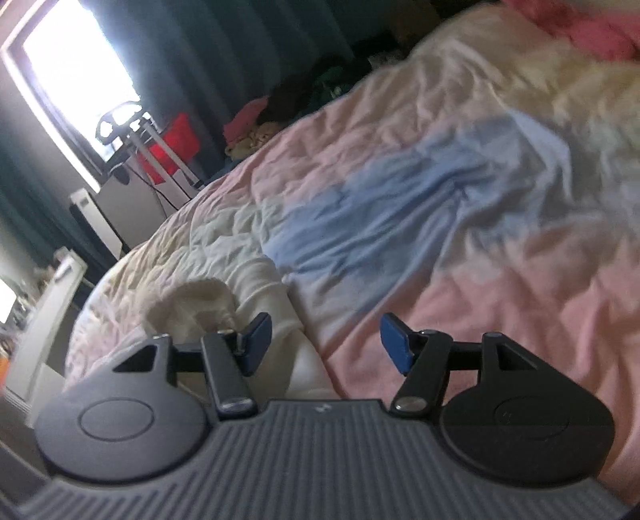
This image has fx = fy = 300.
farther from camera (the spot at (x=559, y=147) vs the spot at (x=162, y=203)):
the spot at (x=162, y=203)
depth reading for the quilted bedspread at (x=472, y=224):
233mm
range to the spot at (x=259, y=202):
490mm
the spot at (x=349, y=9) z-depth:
1234mm
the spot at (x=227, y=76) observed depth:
1302mm
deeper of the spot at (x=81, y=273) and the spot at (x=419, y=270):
the spot at (x=81, y=273)
